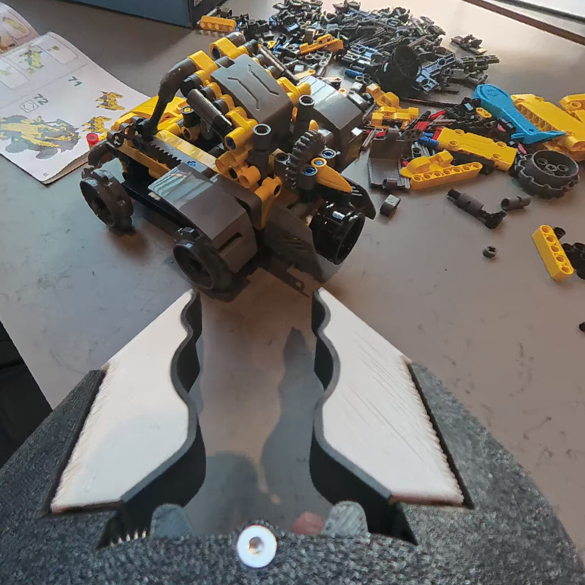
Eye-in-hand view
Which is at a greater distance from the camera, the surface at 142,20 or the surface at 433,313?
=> the surface at 142,20
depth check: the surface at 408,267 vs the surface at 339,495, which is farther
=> the surface at 408,267
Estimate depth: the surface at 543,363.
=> about 195 mm
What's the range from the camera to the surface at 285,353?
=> about 185 mm
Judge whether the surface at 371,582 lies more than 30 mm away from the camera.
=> yes
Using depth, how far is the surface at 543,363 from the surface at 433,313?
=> about 60 mm
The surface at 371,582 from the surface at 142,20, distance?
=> about 522 mm
